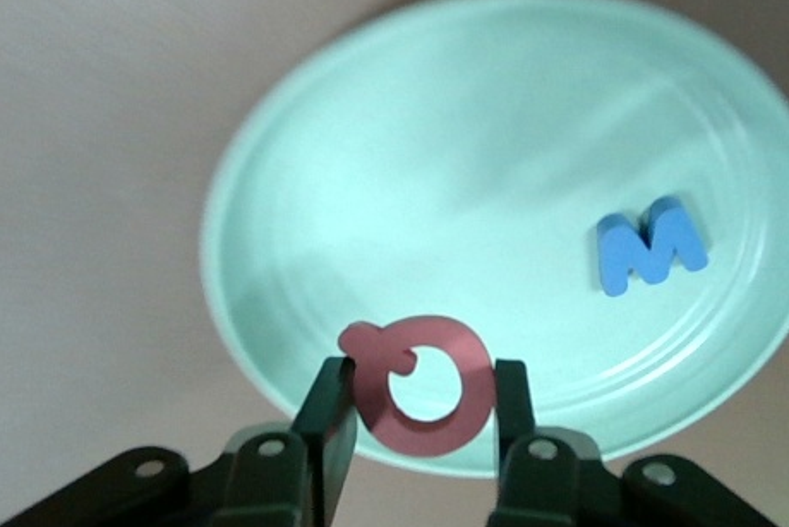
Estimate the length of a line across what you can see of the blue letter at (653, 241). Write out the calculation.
Real size ≈ 3.5 cm
Endpoints: (599, 259), (695, 229)
Apparent size = √((695 - 599)² + (259 - 229)²) = 101 px
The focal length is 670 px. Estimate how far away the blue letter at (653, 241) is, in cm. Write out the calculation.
Depth = focal length · real size / apparent size = 670 · 3.5 / 101 = 23.2 cm
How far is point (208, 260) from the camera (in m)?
0.207
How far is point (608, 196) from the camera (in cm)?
22.9
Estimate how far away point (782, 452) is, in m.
0.316
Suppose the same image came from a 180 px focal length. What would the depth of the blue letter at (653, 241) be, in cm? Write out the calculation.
Depth = focal length · real size / apparent size = 180 · 3.5 / 101 = 6.2 cm
